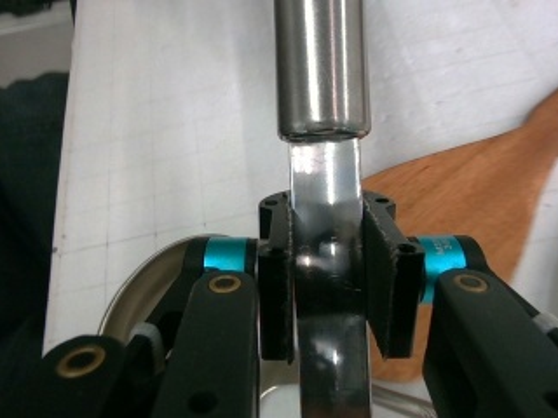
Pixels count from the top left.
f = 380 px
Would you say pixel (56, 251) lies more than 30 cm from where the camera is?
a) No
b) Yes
a

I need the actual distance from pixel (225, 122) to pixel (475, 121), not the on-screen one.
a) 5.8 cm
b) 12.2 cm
b

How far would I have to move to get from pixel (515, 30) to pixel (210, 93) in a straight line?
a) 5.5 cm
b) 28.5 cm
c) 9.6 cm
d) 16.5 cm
d

